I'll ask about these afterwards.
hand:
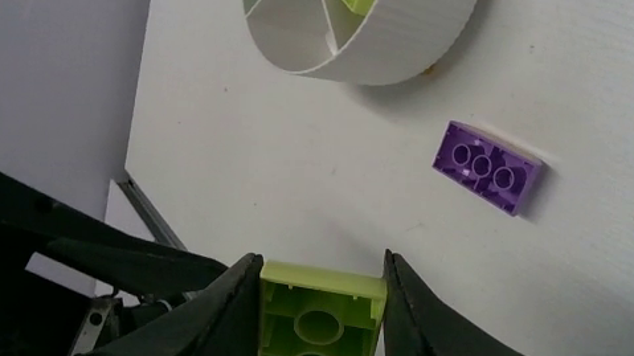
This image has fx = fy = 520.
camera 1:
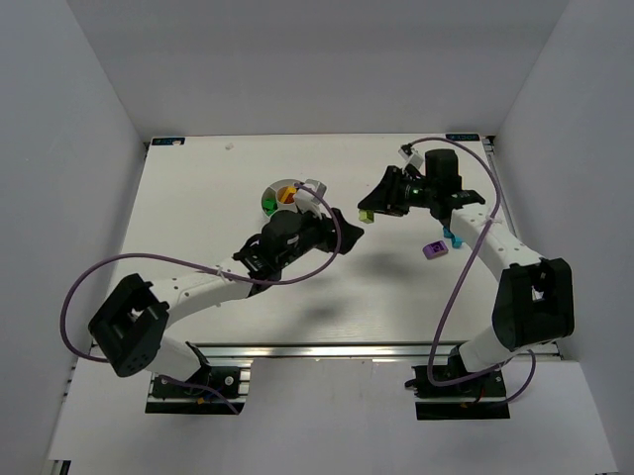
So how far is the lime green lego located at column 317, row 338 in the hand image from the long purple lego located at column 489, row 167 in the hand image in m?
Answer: 0.200 m
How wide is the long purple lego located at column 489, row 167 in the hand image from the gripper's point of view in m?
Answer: 0.033 m
